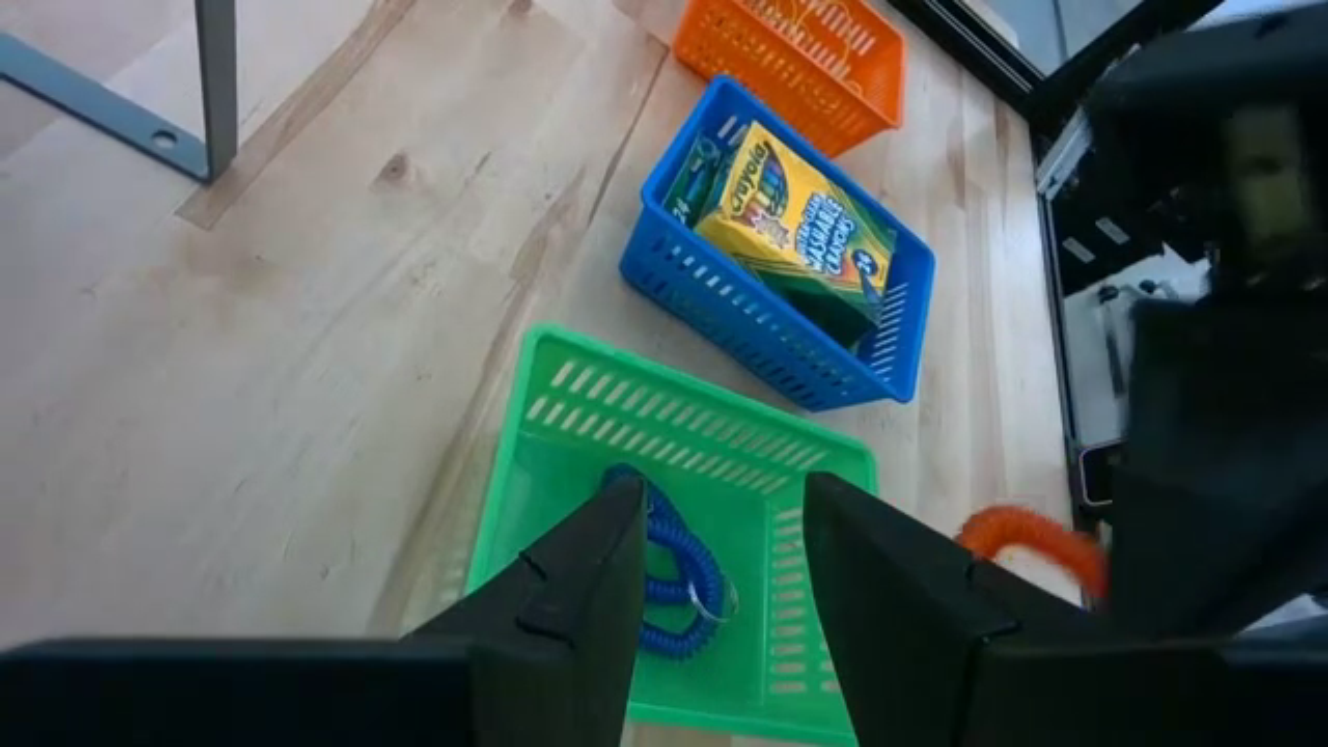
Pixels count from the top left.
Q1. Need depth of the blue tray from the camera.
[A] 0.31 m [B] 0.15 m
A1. A

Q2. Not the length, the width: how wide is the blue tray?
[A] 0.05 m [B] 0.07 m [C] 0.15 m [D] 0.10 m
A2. C

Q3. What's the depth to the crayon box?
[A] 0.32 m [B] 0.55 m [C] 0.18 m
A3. A

